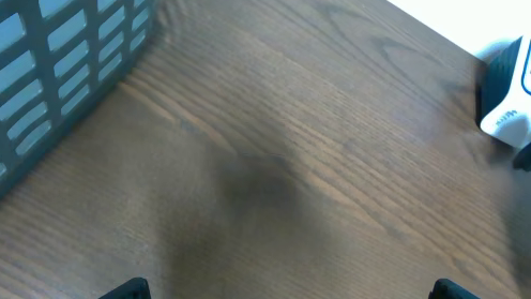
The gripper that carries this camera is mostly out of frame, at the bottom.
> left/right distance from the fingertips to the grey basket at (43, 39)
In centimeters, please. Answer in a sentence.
Lining my fingers up with the grey basket at (43, 39) takes a sideways move of 11 centimeters to the left.
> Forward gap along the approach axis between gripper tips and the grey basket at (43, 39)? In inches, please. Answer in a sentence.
The remaining forward travel before the fingers are even with the grey basket at (43, 39) is 4 inches.
